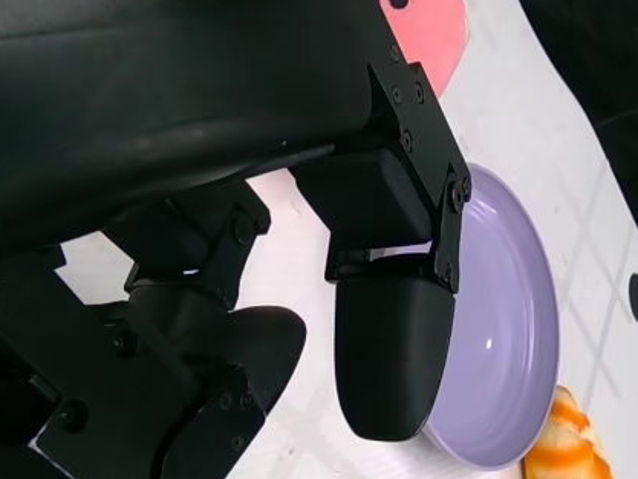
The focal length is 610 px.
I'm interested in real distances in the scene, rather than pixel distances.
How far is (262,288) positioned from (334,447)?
9.3cm

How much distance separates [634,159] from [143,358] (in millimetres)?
984

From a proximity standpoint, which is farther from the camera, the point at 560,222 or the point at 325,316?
the point at 560,222

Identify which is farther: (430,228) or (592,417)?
(592,417)

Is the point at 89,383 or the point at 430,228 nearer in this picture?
the point at 89,383

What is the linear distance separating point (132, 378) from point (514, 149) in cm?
47.0

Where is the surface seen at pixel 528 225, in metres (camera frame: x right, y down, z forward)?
(0.159, -0.011, 0.448)

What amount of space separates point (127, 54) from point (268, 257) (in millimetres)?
240

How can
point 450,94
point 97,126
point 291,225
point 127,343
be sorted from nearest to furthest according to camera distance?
point 97,126
point 127,343
point 291,225
point 450,94

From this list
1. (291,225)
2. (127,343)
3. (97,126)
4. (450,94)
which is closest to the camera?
(97,126)

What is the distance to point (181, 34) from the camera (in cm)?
7.0

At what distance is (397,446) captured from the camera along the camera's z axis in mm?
343

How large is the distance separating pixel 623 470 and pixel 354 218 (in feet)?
1.877

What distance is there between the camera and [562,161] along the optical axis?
0.566 metres

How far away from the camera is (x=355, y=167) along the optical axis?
4.79 inches

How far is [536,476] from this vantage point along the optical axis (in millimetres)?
409

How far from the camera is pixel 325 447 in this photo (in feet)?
1.004

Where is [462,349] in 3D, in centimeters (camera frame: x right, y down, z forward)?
(9.7, 7.5, 39.9)

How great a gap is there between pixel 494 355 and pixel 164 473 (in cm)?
37.0

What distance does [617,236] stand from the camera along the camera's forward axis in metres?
0.637

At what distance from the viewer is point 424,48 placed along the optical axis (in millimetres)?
264

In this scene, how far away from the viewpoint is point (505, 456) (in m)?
0.367

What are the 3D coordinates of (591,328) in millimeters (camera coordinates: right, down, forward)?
(261, 85, 554)
